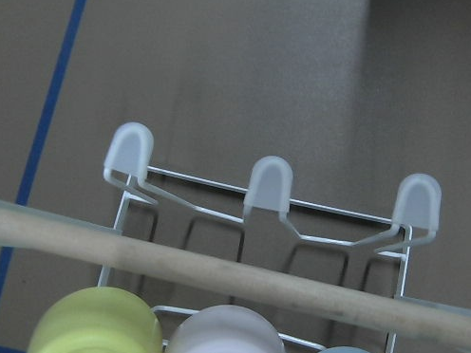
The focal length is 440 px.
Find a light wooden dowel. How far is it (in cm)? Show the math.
Pixel: (358, 308)
Edges: (237, 296), (244, 265)
Apparent size = sqrt((244 - 237)^2 + (296 - 265)^2) = 32 px
Real size: about 1.3 cm
Depth = focal length * real size / apparent size = 440 * 1.3 / 32 = 17.9 cm
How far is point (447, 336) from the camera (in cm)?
17.3
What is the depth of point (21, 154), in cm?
36.9
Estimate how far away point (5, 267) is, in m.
0.354
